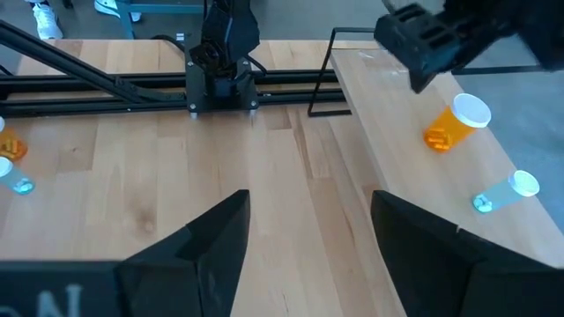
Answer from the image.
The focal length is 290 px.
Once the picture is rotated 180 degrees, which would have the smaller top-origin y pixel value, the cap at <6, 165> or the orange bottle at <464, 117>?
the cap
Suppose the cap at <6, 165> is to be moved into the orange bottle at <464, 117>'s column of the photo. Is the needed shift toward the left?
no
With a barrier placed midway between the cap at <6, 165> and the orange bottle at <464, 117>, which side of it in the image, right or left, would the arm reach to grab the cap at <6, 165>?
left
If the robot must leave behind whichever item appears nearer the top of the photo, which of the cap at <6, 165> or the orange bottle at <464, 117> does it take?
the cap
